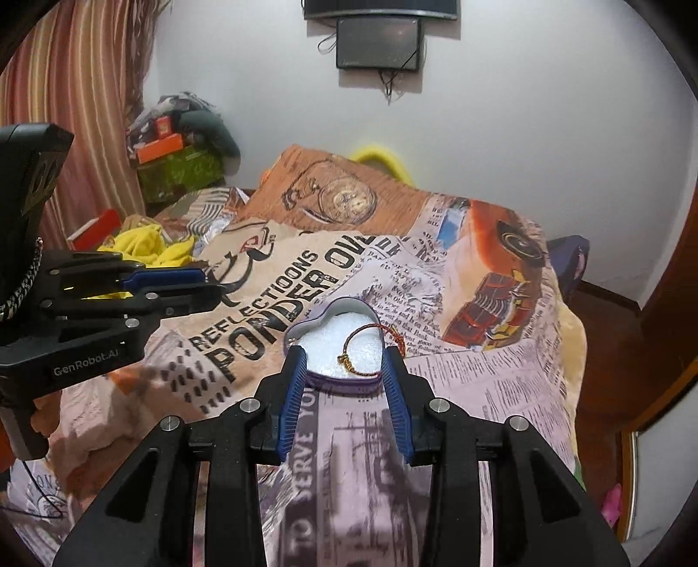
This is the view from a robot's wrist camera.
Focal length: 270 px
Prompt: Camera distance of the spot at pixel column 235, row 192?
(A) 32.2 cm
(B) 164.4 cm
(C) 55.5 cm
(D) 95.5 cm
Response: (D) 95.5 cm

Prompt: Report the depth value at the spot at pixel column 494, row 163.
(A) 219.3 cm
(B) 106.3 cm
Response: (B) 106.3 cm

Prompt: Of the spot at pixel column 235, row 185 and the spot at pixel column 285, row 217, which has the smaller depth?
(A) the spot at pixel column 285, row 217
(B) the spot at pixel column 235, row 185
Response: (A) the spot at pixel column 285, row 217

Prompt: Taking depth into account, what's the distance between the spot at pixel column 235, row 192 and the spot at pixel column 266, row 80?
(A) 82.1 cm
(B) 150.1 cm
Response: (A) 82.1 cm

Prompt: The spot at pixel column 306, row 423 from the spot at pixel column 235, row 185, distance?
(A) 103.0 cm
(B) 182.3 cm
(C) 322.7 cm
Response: (B) 182.3 cm

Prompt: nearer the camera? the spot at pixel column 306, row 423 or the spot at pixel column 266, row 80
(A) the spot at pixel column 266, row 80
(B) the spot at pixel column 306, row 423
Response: (B) the spot at pixel column 306, row 423

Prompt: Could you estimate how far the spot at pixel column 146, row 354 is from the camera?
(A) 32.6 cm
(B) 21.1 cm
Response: (B) 21.1 cm

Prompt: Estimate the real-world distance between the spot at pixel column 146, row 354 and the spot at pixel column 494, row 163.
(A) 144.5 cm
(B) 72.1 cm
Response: (A) 144.5 cm

